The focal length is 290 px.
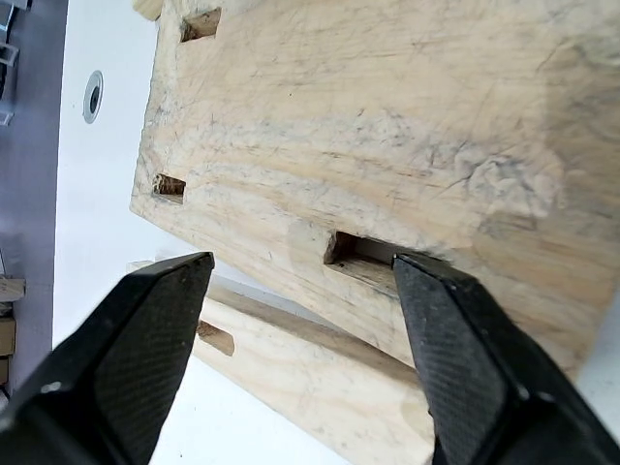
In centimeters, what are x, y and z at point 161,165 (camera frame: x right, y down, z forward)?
(-9.3, -5.2, 18.4)

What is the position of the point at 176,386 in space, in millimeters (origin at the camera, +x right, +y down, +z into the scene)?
(-35, 36, 77)

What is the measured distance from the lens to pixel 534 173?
0.248ft

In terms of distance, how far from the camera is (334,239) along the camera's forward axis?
106 millimetres

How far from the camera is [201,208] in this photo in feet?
0.52

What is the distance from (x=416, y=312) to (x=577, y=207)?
0.151 feet

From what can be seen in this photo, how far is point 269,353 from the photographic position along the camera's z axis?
12.9 cm

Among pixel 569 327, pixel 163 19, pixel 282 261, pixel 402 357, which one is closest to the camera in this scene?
pixel 569 327

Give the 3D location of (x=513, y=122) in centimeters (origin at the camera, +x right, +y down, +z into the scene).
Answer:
(5.6, -3.5, 8.1)

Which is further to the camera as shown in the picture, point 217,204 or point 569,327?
point 217,204

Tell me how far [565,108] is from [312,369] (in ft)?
0.38

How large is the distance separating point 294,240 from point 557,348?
0.09 meters

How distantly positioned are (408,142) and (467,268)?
0.141 ft

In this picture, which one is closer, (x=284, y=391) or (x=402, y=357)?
(x=402, y=357)

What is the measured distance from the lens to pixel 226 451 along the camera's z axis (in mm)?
160

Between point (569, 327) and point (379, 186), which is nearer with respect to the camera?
point (569, 327)

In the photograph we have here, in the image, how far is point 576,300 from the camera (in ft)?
0.23

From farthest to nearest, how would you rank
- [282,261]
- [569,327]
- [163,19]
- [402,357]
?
[163,19] > [282,261] > [402,357] > [569,327]

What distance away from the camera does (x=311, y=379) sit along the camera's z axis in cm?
11.9

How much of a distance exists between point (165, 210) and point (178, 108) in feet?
0.20

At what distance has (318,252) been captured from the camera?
110mm

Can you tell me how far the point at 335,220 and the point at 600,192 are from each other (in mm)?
70

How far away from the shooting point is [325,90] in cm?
11.3
